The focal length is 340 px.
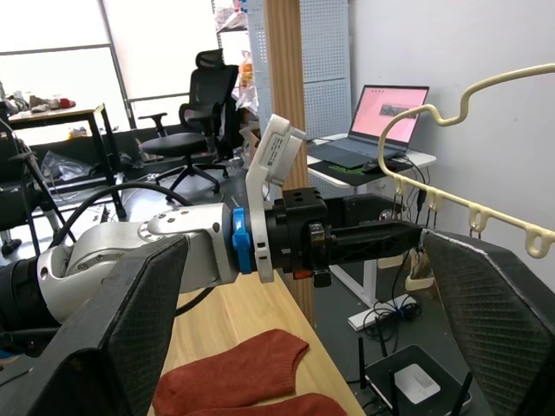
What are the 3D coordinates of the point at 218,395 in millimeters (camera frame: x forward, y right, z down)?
(372, -66, 210)

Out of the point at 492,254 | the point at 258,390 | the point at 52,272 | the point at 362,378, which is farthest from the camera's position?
the point at 362,378

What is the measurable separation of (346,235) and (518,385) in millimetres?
179

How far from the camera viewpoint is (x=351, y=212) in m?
0.279

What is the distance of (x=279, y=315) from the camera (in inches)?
19.00

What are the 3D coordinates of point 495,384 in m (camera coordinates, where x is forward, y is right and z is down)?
(0.072, 0.047, 0.038)

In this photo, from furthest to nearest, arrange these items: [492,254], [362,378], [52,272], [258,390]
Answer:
[362,378] > [258,390] > [52,272] > [492,254]

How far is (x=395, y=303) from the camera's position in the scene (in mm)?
1314

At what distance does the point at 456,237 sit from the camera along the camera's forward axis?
9.5 cm

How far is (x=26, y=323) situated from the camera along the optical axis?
221 millimetres

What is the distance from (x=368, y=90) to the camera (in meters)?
1.466

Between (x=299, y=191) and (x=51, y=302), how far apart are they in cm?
18.4

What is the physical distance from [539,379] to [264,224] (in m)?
0.182

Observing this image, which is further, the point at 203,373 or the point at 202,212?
the point at 203,373

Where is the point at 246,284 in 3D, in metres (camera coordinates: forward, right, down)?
(0.550, -0.050, 0.127)

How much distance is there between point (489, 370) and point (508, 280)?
0.84 inches

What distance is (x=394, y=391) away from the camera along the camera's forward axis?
3.137 feet

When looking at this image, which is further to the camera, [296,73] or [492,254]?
[296,73]

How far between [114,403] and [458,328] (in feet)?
0.266

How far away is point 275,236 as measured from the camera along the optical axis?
237 millimetres

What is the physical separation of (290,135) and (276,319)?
0.321 m

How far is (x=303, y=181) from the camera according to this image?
52.2cm

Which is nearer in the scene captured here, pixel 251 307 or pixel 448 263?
pixel 448 263
